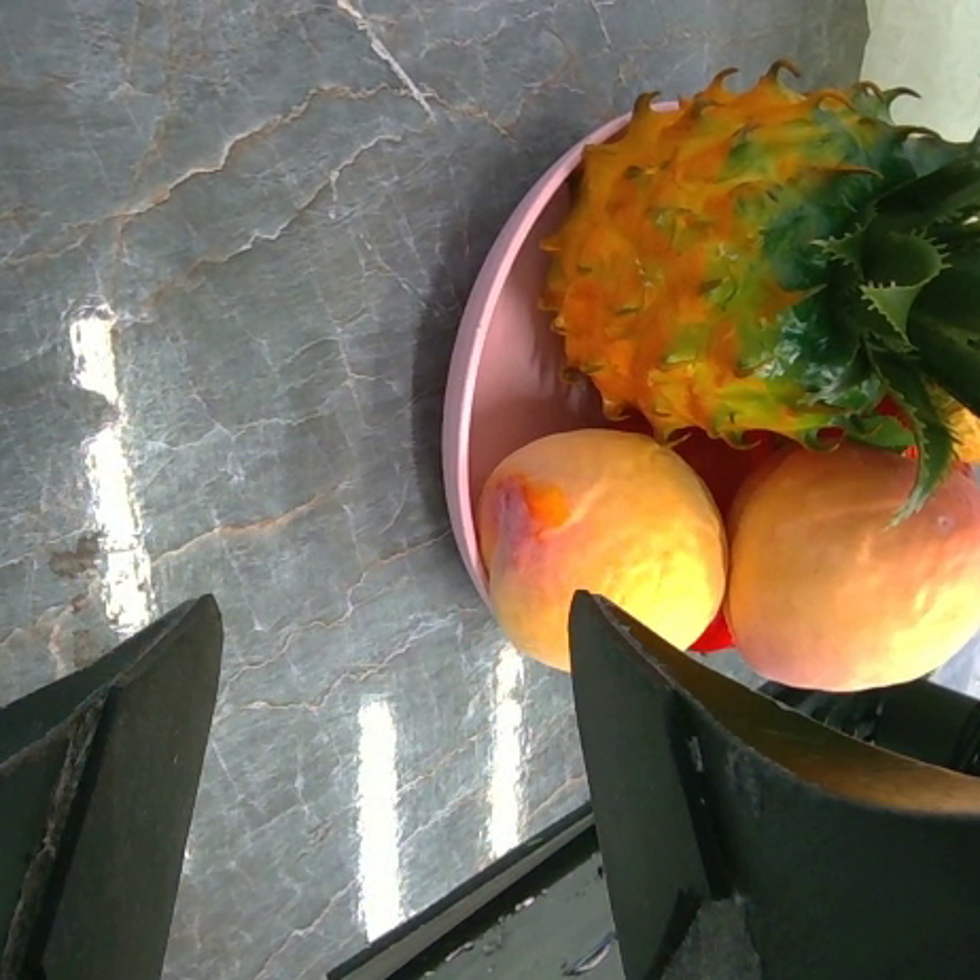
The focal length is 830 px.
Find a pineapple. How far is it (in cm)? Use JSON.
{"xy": [788, 264], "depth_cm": 18.9}
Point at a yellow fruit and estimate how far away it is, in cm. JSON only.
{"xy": [595, 510], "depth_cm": 22.3}
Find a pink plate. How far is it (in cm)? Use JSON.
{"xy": [510, 397], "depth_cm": 27.9}
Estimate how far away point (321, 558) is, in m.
0.253
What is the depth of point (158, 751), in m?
0.110
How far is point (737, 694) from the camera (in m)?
0.098
